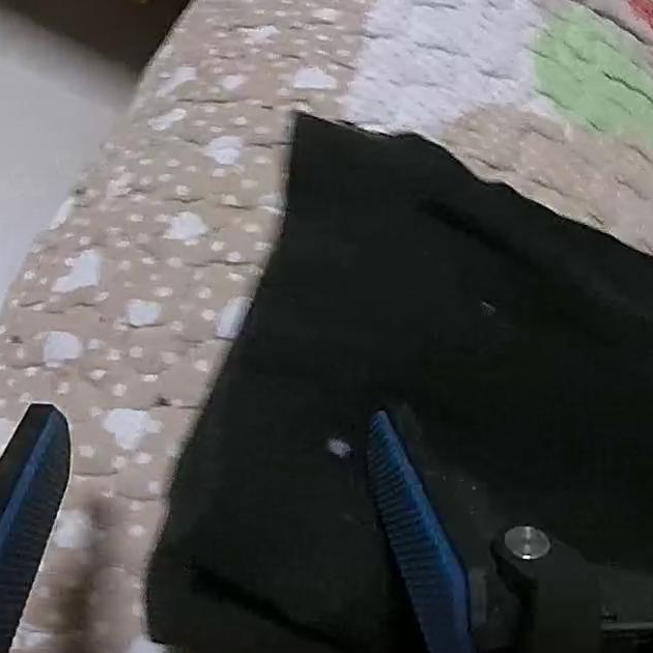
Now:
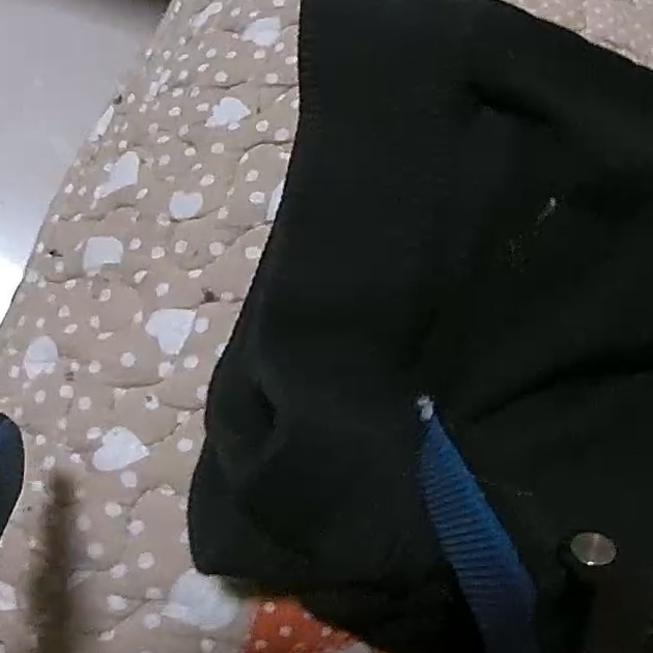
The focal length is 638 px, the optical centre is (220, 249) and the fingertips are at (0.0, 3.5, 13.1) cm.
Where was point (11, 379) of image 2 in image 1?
out of view
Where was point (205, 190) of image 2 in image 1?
[162, 300]
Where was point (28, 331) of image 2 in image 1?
out of view
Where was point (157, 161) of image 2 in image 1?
[116, 264]
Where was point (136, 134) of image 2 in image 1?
[97, 232]
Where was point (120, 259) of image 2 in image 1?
[79, 356]
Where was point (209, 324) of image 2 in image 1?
[162, 426]
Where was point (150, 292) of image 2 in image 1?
[108, 391]
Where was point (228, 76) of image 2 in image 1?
[188, 190]
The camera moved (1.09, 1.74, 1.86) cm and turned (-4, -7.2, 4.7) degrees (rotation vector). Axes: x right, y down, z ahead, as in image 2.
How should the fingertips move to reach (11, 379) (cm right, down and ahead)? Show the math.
Same point in image 1: out of view, so can't triangulate
Depth by eye ≈ 16.2 cm
Right of the camera ≈ -5.6 cm
Down from the camera ≈ 3.5 cm
From the fingertips = (right, down, depth) - fingertips = (-5.6, 3.5, 16.2) - (0.0, 3.5, 13.1) = (-5.6, 0.0, 3.1) cm
Between the fingers? no
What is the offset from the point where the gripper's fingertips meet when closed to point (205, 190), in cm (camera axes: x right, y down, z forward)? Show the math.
Same point in image 1: (162, 300)
Lens distortion: small
With the camera's turn undone = (162, 300) rotated by (4, 7.2, -4.7) degrees = (245, 257)
Parallax in y = 257 - 190 = 67 px
Pixels from centre = 257 - 249 = 8 px
Depth = (focal length * move down - pixels from centre * move ahead) / parallax = (638 * 1.74 - 8 * 1.86) / 67 = (1110.12 - 14.88) / 67 = 1095.24 / 67 = 16.3 cm
Right of the camera = (x - centre x) * depth / focal length = (205 - 220) * 16.3 / 638 = -0.4 cm
Down from the camera = (y - centre y) * depth / focal length = (190 - 249) * 16.3 / 638 = -1.5 cm
From the fingertips = (right, down, depth) - fingertips = (-0.4, -1.5, 16.3) - (0.0, 3.5, 13.1) = (-0.4, -5.0, 3.2) cm
Between the fingers? no
